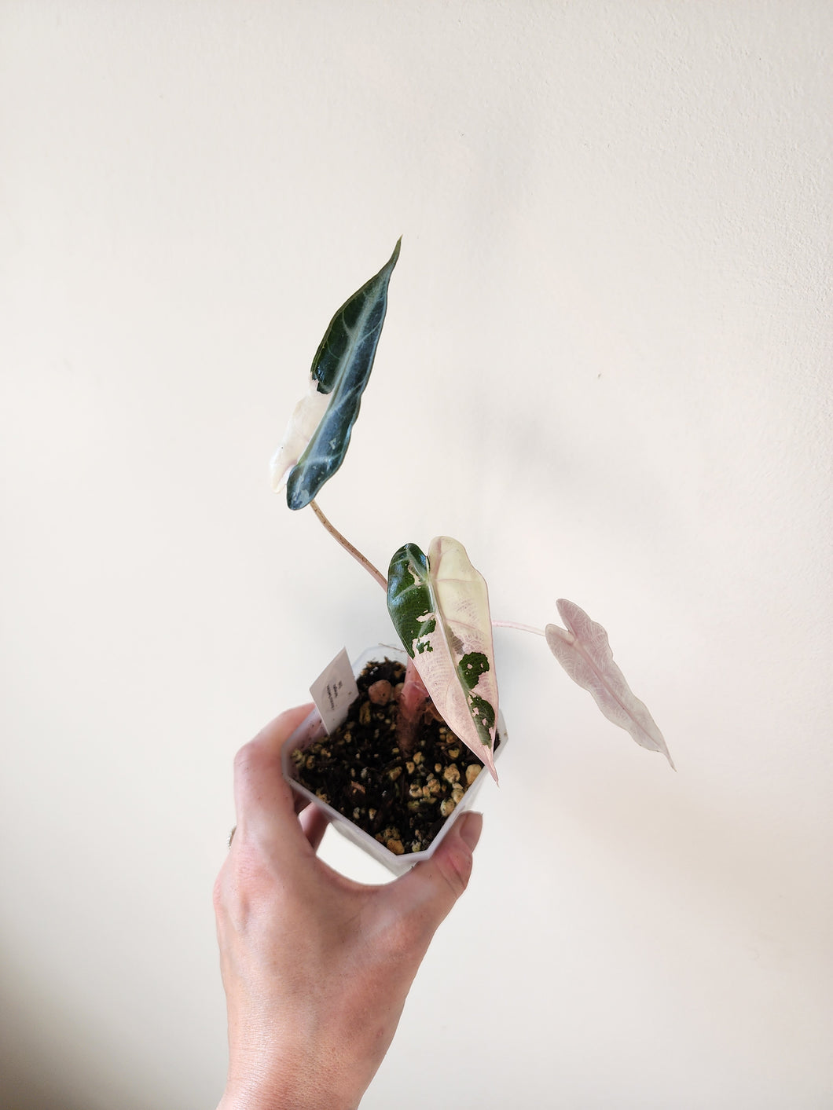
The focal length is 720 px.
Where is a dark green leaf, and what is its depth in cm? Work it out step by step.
Pixel: (343, 382)
Opposite edges: (302, 507), (400, 239)
Apparent size = sqrt((400 - 302)^2 + (507 - 239)^2) = 285 px
True size ≈ 10.3 cm
Distance = focal length * true size / apparent size = 720 * 10.3 / 285 = 26.0 cm
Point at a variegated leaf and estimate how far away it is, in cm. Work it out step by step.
Pixel: (448, 636)
Opposite edges: (414, 545), (494, 778)
Apparent size = sqrt((494 - 414)^2 + (778 - 545)^2) = 246 px
True size ≈ 8.9 cm
Distance = focal length * true size / apparent size = 720 * 8.9 / 246 = 26.0 cm
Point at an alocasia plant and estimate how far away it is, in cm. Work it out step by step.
Pixel: (437, 575)
Opposite edges: (312, 362), (672, 766)
Apparent size = sqrt((672 - 312)^2 + (766 - 362)^2) = 541 px
True size ≈ 20.0 cm
Distance = focal length * true size / apparent size = 720 * 20.0 / 541 = 26.6 cm
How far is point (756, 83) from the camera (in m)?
0.251
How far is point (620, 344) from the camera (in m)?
0.301
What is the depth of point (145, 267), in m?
0.355
